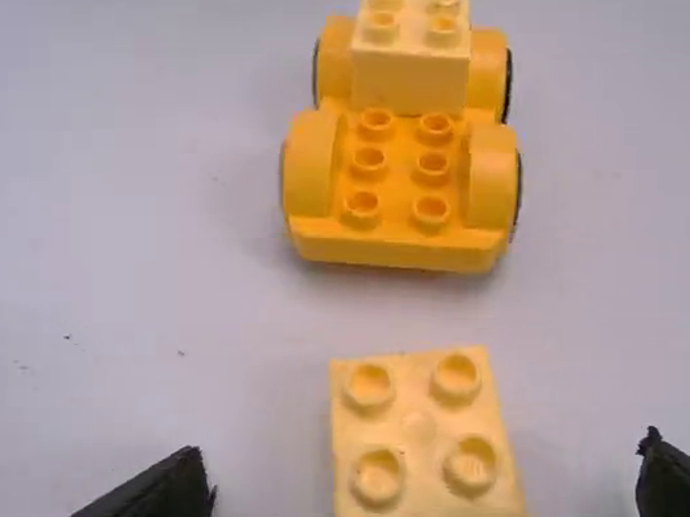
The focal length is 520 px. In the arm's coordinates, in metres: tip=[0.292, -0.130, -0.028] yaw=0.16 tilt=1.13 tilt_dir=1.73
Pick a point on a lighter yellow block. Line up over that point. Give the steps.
Lighter yellow block: pixel (410, 62)
Going straight down, the gripper lands at: (423, 472)
Offset right in the image ≈ -0.003 m
Offset up in the image ≈ 0.100 m
Image right, in the arm's axes = (cos(yaw), sin(yaw)) = (cos(0.16), sin(0.16)) = (0.987, 0.159)
Image up, in the arm's axes = (-sin(yaw), cos(yaw)) = (-0.159, 0.987)
Move = offset right × image right + offset up × image up = -0.003 × (0.987, 0.159) + 0.100 × (-0.159, 0.987) = (-0.019, 0.098) m
Target = tip + move = (0.292, -0.130) + (-0.019, 0.098) = (0.273, -0.032) m
Distance to move = √((-0.019)² + 0.098²) = 0.100 m
Already lined up (within 0.02 m)? 0.100 ≥ 0.02, so no
